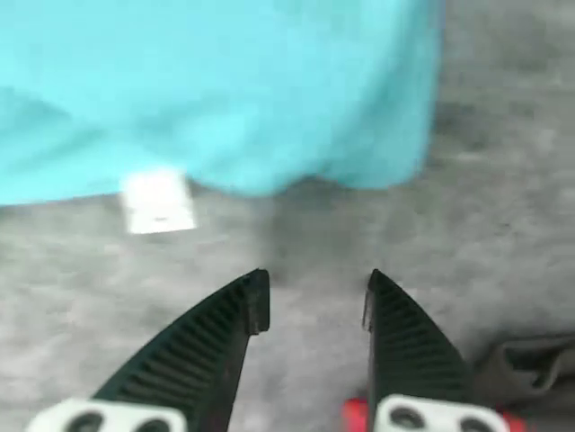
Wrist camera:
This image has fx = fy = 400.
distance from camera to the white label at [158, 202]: 11.3 cm
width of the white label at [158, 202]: 2.1 cm
